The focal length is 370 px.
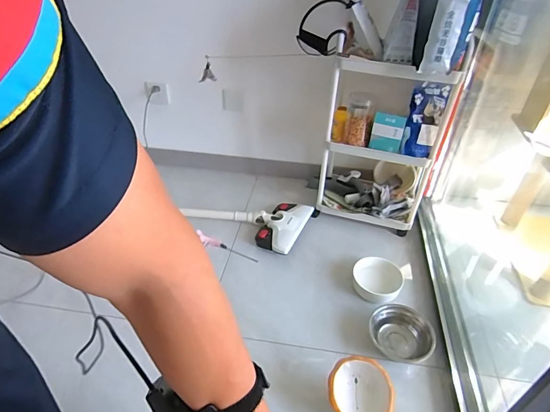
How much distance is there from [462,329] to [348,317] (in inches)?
12.55

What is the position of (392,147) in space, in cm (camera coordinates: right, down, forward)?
(37.7, -18.8, 118.3)

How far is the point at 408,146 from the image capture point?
116.9cm

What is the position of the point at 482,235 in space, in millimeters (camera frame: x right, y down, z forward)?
(824, 117, 1460)

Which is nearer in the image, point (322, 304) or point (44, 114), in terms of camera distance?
point (44, 114)

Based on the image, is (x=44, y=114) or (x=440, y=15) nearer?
(x=44, y=114)

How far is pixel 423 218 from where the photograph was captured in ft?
4.732

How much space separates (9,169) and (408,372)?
41.40 inches

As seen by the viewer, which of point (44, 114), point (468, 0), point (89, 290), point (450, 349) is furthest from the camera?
point (450, 349)

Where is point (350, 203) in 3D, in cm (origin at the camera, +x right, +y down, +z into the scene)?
(28.7, -1.0, 139.2)

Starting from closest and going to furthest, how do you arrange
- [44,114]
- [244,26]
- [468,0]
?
[44,114] → [468,0] → [244,26]

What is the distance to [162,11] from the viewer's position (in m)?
1.743

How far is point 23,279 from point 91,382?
467mm

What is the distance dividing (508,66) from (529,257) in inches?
27.77

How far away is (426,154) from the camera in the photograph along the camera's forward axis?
1.171 metres

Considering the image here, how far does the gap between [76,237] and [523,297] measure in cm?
134.0

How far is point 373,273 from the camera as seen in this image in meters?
1.200

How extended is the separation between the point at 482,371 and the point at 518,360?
11.5cm

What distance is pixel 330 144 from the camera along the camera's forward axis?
1.232 m

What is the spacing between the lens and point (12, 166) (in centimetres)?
16.8

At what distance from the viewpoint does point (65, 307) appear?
111.2 centimetres

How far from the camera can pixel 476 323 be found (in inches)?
41.23

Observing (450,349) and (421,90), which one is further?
(421,90)
